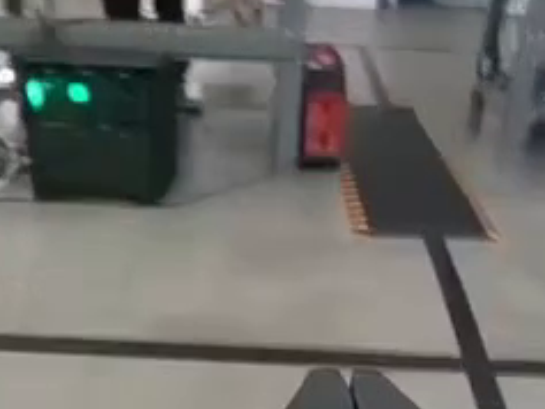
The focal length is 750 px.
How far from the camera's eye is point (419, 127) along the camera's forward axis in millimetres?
3582

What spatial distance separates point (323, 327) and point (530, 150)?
1845mm

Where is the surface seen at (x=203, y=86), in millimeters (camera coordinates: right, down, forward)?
(-331, -561, 3653)

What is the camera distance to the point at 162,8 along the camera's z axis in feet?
9.57

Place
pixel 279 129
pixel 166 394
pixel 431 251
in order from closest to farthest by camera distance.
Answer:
pixel 166 394 → pixel 431 251 → pixel 279 129

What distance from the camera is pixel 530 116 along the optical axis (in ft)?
9.98

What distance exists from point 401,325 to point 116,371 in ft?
2.55

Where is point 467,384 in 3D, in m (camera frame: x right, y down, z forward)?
(0.482, 0.446, 1.790)

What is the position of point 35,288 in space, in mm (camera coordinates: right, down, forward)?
(-674, 242, 2099)

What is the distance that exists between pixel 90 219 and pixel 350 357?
1.10 meters

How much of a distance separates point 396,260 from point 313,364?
0.65m

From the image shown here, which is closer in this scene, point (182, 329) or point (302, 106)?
point (182, 329)

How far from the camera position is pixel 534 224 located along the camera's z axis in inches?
105.66

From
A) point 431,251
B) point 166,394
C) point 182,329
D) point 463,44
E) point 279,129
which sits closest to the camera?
point 166,394

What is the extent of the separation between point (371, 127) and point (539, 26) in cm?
90.5

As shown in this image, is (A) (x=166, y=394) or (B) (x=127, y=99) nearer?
(A) (x=166, y=394)

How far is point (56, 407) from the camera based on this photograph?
1.64 metres

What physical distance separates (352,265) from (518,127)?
116.4cm

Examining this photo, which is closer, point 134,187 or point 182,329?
point 182,329

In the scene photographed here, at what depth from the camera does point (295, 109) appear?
289.2 cm

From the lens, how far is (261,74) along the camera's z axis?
3.71m

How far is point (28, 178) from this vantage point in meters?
2.80

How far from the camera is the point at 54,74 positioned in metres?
2.54
